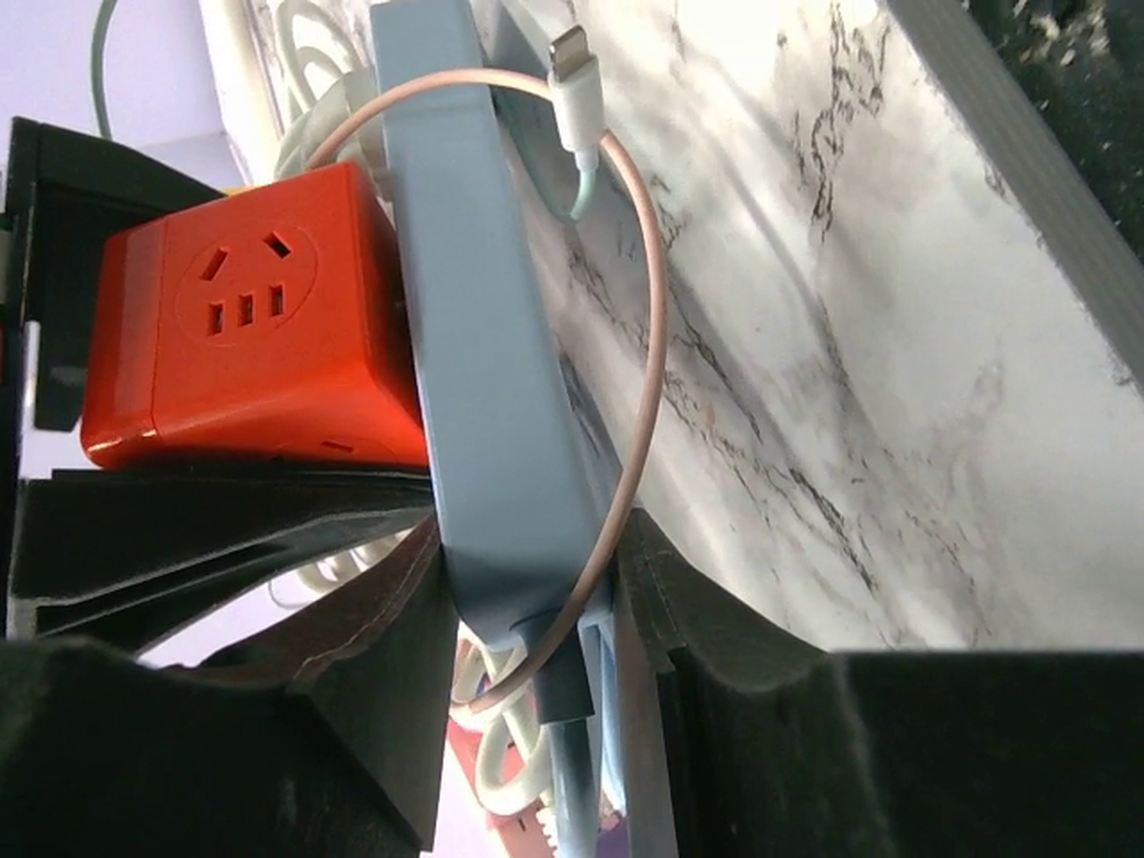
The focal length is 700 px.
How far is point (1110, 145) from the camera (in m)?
0.097
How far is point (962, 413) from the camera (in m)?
0.116
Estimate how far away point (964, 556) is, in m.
0.125
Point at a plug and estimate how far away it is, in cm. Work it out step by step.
Position in the image: (574, 79)
Opposite edges: (552, 104), (603, 95)
Span in the image = sqrt((603 - 552)^2 + (104 - 95)^2) = 52 px
Real span: about 1.0 cm
Distance = focal length * real span / span in the image = 700 * 1.0 / 52 = 13.5 cm
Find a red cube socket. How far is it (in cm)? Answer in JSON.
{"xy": [252, 335], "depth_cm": 13.3}
